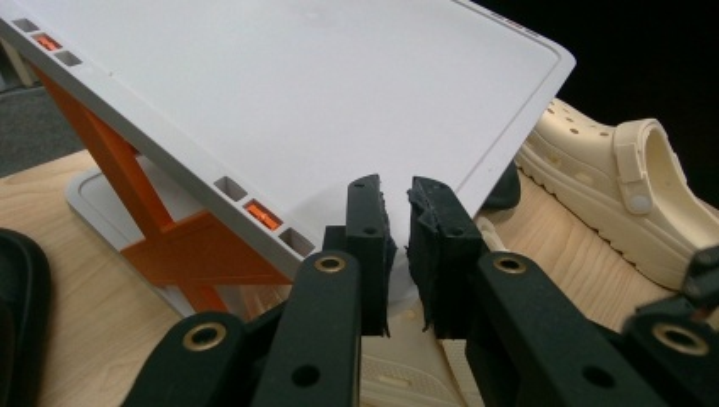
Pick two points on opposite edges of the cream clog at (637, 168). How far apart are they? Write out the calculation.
Physical size ≈ 11.8 cm
Opposite edges: (590, 224), (665, 136)
Size in pixels = √((665 - 590)² + (224 - 136)²) = 116 px
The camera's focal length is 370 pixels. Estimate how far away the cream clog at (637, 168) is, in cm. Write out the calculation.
Distance from the camera = focal length × physical size / size in pixels = 370 × 11.8 / 116 = 37.6 cm
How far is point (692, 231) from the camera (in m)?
0.373
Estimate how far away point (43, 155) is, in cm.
106.0
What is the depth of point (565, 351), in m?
0.051
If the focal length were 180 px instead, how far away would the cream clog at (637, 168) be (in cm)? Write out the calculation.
Distance from the camera = focal length × physical size / size in pixels = 180 × 11.8 / 116 = 18.3 cm
